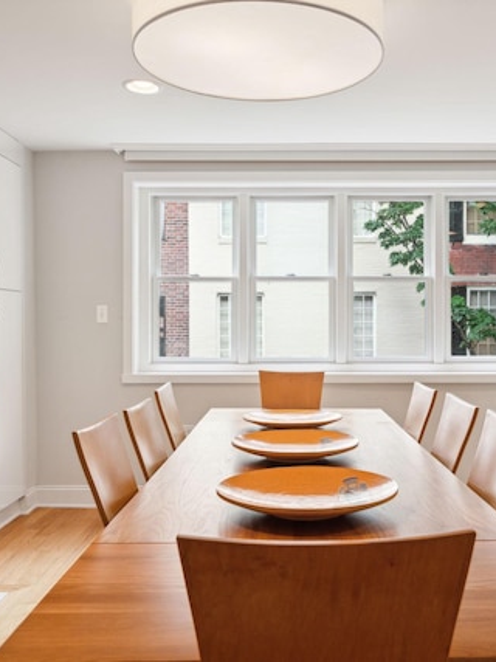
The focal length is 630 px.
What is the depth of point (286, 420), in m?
2.49
